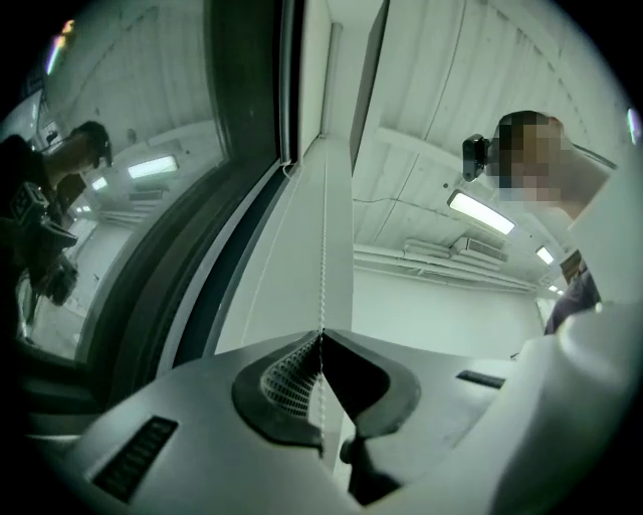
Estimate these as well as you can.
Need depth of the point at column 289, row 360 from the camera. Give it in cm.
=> 7.2
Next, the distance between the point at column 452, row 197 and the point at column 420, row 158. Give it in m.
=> 0.516
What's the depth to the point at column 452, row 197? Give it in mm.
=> 1181
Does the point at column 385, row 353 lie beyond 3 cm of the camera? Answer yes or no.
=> yes
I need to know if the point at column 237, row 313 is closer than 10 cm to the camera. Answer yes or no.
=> no
